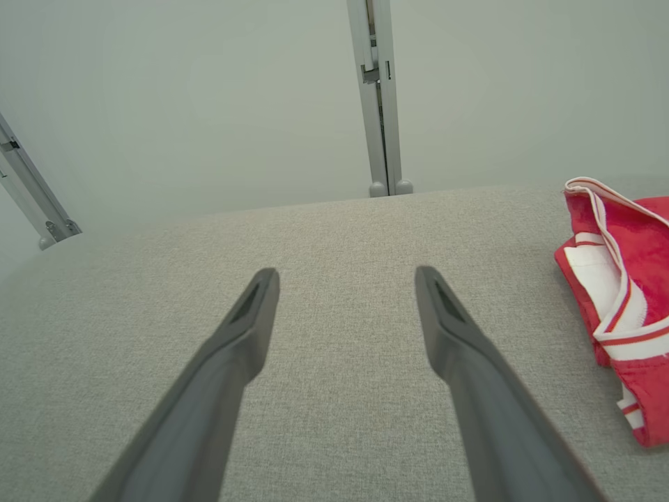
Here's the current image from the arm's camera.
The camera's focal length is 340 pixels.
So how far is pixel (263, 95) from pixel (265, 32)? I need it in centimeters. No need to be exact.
13 centimeters

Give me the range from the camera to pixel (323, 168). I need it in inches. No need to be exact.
34 inches

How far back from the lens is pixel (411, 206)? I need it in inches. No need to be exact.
18 inches

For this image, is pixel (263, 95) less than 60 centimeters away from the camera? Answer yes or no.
No

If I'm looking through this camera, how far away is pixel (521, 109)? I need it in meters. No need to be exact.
0.70 meters

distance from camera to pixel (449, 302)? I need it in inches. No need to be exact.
4 inches

